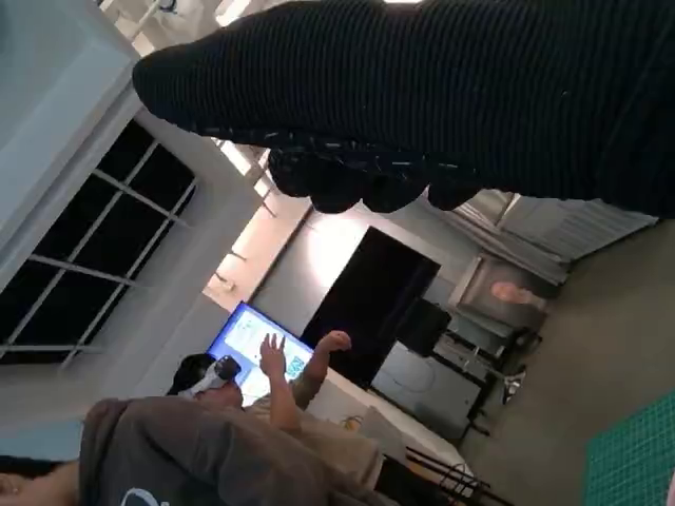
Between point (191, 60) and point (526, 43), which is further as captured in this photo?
point (191, 60)

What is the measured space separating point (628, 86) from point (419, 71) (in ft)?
0.09

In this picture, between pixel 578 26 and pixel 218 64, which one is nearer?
pixel 578 26

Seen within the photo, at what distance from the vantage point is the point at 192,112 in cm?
7.9

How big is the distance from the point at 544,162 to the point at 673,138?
0.045 ft

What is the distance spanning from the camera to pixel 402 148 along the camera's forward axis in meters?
0.07

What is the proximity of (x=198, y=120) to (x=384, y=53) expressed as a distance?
3.7cm

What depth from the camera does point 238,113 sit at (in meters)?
0.07

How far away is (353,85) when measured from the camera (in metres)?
0.07

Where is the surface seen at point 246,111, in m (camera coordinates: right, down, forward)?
(-0.016, -0.025, 0.074)

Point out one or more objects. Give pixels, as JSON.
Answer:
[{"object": "person", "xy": [212, 444]}]

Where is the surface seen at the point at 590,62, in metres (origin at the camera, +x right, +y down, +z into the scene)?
(0.031, -0.023, 0.052)

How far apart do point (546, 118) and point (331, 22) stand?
0.04 meters

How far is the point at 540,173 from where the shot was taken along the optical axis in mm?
59

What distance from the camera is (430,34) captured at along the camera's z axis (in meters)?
0.06

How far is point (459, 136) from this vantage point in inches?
2.43

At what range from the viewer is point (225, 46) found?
7.4 centimetres
